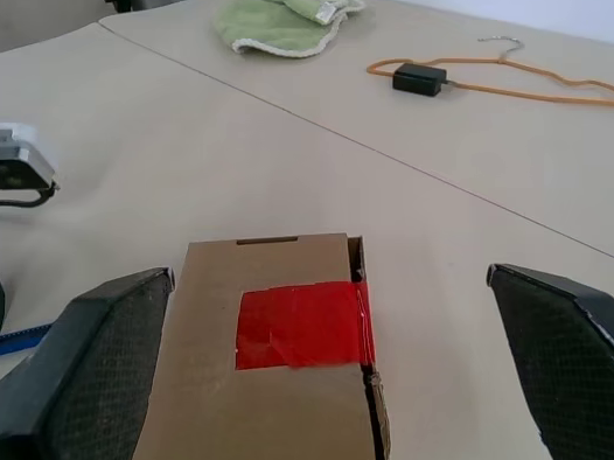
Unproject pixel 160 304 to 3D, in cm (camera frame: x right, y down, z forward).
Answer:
(-3.0, 1.5, 9.5)

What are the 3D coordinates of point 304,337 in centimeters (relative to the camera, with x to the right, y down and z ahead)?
(-0.1, 4.7, 19.9)

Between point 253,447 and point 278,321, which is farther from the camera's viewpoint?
point 278,321

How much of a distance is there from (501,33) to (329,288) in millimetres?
560

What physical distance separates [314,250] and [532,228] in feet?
0.577

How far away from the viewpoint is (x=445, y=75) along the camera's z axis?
1.647 feet

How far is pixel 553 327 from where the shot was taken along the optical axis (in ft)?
0.251

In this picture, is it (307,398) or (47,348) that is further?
(307,398)

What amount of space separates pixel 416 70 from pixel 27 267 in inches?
16.34

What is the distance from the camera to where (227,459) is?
160 mm

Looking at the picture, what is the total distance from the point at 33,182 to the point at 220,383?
218 mm

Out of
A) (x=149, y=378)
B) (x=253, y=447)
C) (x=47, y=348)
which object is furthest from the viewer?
(x=253, y=447)

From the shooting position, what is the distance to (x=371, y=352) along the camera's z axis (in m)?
0.191

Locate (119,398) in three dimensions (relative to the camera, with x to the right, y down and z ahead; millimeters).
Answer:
(-30, 27, 74)

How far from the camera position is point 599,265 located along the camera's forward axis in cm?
29.4

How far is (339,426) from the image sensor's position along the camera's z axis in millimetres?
166

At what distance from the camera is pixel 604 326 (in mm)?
66

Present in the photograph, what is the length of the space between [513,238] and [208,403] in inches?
9.32

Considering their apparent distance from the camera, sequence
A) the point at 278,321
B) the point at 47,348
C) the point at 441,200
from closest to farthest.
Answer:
1. the point at 47,348
2. the point at 278,321
3. the point at 441,200

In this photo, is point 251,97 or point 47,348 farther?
point 251,97

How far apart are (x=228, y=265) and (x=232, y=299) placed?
0.99 inches

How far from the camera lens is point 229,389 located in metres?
0.184

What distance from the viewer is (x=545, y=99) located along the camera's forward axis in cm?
46.8
